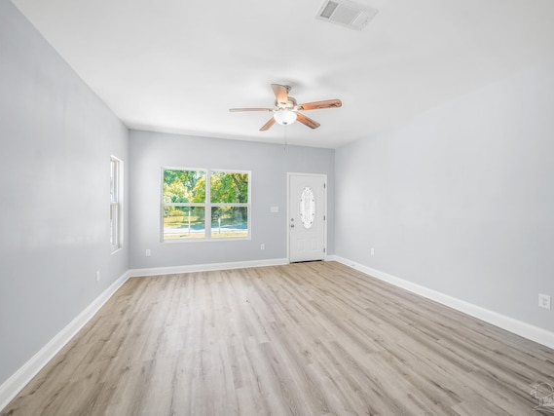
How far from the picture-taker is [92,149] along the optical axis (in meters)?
2.89

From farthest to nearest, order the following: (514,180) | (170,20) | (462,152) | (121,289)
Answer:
(121,289)
(462,152)
(514,180)
(170,20)

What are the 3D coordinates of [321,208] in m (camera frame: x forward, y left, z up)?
(5.83, -1.07, 0.00)

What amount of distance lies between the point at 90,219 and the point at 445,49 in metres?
4.05

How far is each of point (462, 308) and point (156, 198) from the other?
5077 millimetres

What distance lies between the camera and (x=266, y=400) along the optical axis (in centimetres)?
161

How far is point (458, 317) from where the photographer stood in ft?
9.57

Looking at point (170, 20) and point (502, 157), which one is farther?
point (502, 157)

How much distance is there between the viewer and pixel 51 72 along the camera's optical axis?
6.82 ft

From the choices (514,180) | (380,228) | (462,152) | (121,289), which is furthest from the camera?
(380,228)

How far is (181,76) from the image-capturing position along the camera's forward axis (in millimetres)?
2586

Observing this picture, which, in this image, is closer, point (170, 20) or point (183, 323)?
point (170, 20)

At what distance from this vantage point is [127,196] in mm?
4307

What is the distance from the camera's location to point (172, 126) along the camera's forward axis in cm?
421

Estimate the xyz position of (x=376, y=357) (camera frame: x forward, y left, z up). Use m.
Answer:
(2.10, -0.85, -1.29)

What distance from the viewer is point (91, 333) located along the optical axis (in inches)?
97.0

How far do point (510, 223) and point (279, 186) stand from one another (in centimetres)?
377

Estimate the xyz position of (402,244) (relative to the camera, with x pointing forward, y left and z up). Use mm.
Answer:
(4022, -2065, -594)

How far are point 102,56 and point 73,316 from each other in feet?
8.44

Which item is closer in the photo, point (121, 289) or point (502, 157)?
point (502, 157)

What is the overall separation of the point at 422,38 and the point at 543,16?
77 cm

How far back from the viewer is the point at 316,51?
2176 millimetres

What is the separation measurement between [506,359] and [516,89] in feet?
8.67
